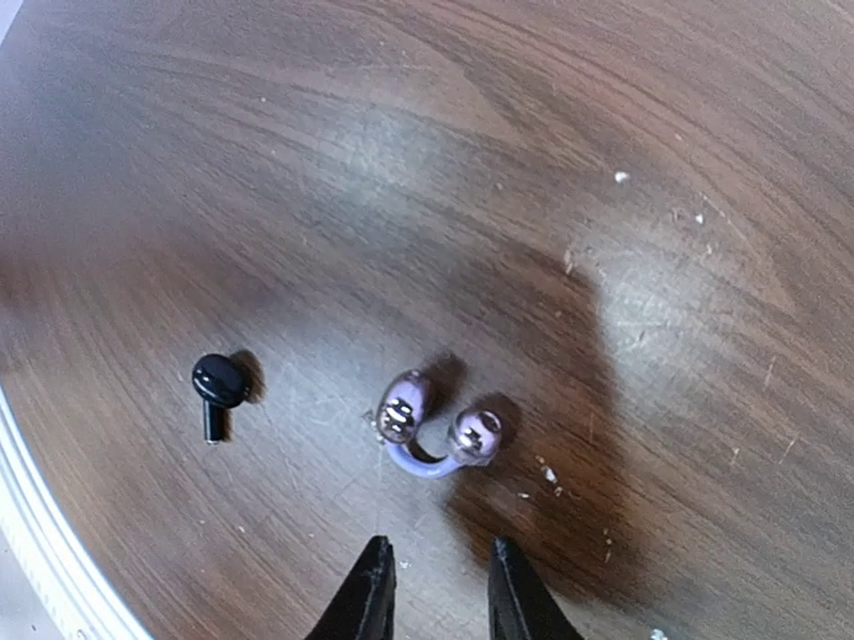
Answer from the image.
- How far do the arm's fingertips sit from the black earbud?
a: 83 mm
b: 48 mm
c: 28 mm
- a
